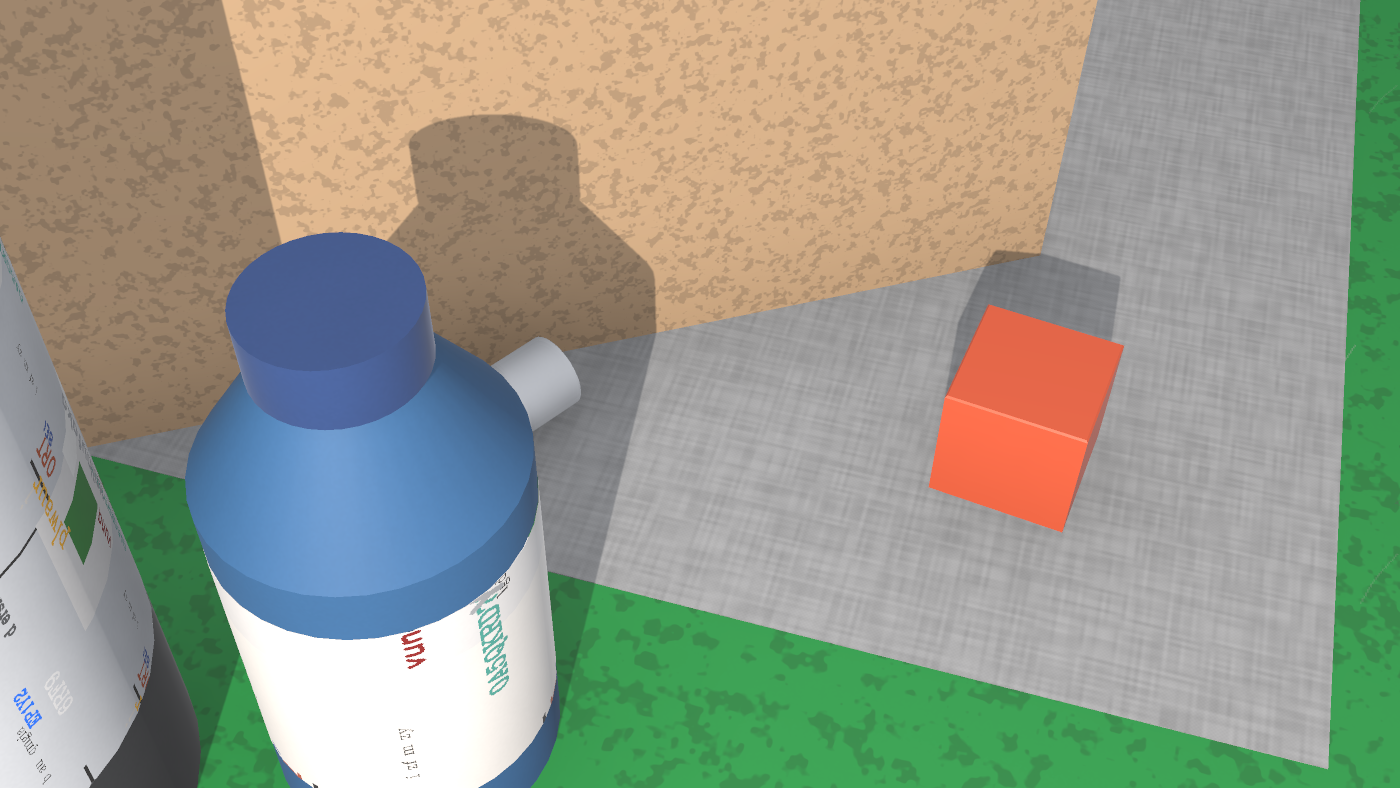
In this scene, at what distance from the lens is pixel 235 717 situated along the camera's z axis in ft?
1.094

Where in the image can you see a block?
(1024,416)

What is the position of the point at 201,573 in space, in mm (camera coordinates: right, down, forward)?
(-110, 40, 358)

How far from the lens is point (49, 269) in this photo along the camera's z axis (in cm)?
34.2

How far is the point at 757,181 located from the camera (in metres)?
0.382

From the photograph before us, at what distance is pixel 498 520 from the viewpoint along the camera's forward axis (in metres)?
0.262

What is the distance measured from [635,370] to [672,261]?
0.029 m

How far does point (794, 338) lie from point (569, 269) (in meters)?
0.061

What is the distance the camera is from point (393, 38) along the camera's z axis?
325 millimetres

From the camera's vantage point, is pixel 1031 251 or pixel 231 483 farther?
pixel 1031 251

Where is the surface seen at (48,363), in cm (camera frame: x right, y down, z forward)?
(-10.2, -0.5, 25.3)

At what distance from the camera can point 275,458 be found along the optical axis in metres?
0.250

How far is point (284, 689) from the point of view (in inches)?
11.01

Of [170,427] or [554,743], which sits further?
[170,427]

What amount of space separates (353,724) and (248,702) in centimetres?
6.4

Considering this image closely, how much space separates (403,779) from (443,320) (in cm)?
12.5

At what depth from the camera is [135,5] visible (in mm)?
304

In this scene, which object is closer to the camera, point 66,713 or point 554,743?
point 66,713
